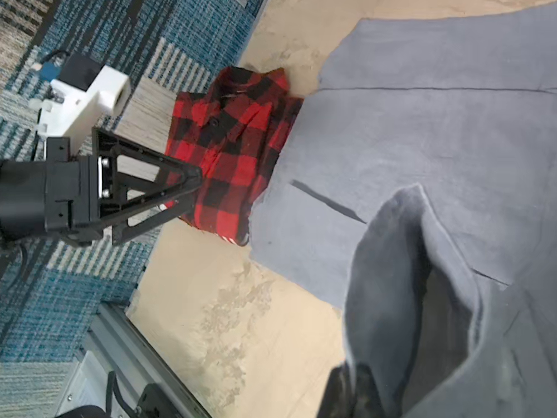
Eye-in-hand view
Input: Between pixel (309, 262) and pixel (47, 404), which is further from where the shot was taken?
Output: pixel (47, 404)
Input: Going by depth from the camera, is pixel (320, 296) the nearer one relative to pixel (97, 175)? Return a boolean.
Output: false
Input: Does pixel (41, 124) lie beyond 20cm of the camera? Return a boolean.
Output: true
Input: Which is nearer to the camera, would you say: pixel (433, 193) or pixel (340, 212)?
Output: pixel (433, 193)
